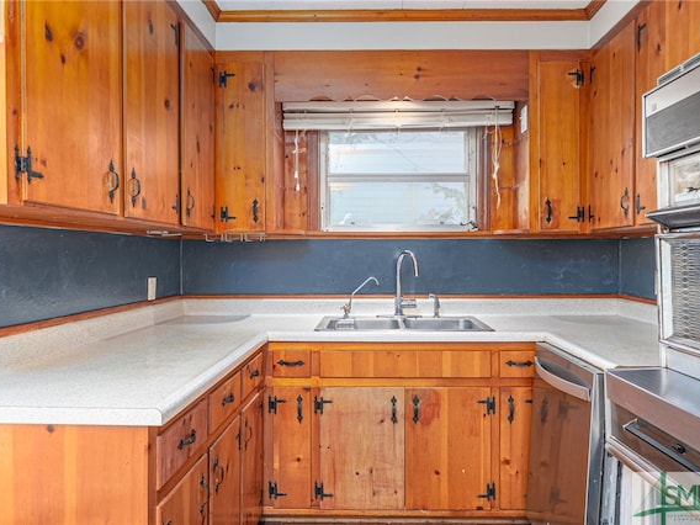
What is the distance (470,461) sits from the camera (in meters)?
2.07

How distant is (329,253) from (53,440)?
1761 millimetres

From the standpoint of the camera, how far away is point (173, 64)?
1898mm

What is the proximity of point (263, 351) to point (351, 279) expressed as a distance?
0.79m

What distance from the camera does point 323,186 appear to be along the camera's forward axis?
2.74 metres

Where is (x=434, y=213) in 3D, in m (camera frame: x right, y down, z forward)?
(0.51, -0.29, 2.72)

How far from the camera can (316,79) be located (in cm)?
238

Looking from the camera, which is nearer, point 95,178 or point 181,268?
point 95,178

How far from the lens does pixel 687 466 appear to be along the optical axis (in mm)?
991

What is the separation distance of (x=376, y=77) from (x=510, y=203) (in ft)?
3.51

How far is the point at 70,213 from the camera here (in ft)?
4.27

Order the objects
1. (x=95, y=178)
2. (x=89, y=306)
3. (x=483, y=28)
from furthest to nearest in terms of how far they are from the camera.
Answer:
(x=483, y=28) → (x=89, y=306) → (x=95, y=178)

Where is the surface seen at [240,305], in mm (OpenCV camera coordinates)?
(-637, 249, 2671)

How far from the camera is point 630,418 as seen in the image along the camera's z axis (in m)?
1.25

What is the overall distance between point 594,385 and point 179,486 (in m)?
1.32

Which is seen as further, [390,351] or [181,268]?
[181,268]

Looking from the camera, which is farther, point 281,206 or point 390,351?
point 281,206

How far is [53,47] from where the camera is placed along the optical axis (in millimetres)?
1165

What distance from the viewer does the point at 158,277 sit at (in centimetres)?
240

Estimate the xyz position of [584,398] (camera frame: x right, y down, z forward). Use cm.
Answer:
(82, 47, 155)

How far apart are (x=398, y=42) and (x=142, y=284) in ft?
5.88

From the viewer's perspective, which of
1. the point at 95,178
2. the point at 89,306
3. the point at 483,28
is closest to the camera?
the point at 95,178

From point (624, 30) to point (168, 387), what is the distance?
7.75 ft
